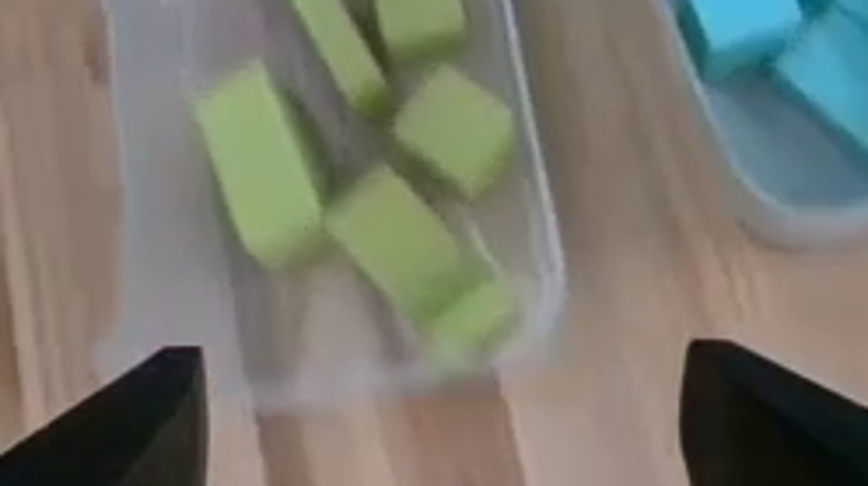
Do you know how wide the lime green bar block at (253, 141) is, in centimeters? 3.5cm
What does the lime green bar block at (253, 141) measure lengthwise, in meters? 0.068m
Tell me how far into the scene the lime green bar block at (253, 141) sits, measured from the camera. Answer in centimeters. 39.2cm
